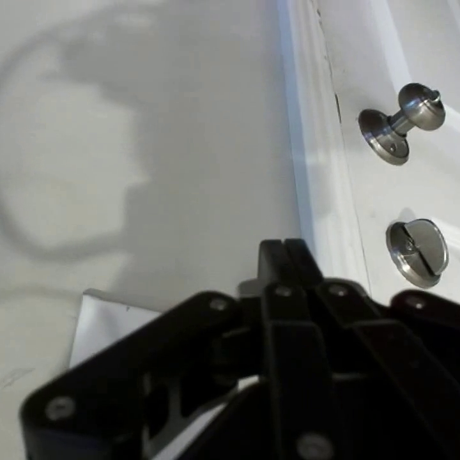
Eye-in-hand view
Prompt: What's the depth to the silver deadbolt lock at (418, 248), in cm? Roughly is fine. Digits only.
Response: 41

